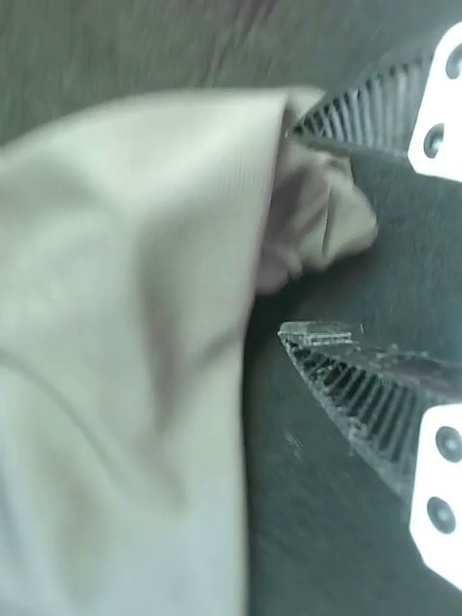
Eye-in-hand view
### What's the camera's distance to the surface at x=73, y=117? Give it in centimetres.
21.4 cm.

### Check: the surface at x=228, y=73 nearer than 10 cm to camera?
No.

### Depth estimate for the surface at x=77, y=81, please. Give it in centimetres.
21.3 cm.

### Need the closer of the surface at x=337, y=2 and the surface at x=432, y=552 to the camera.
The surface at x=432, y=552.

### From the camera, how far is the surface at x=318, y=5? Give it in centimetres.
21.5 cm.

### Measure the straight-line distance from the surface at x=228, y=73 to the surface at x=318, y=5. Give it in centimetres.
5.6 cm.

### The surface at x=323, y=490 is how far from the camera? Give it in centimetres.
19.6 cm.

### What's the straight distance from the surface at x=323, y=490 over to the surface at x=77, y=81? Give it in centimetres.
22.5 cm.

